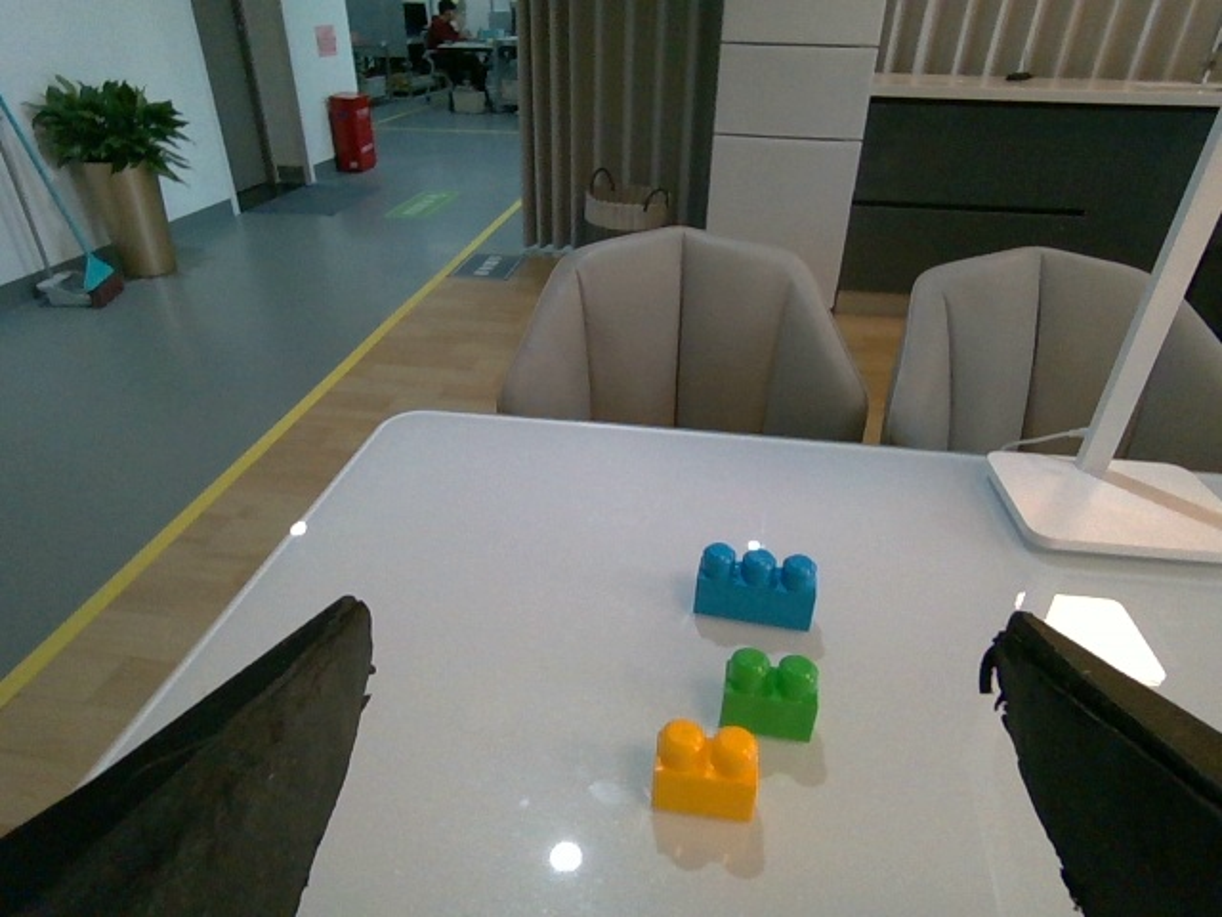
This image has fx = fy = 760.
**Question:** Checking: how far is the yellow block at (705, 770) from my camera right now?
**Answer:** 45.1cm

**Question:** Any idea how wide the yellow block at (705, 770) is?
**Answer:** 6.1cm

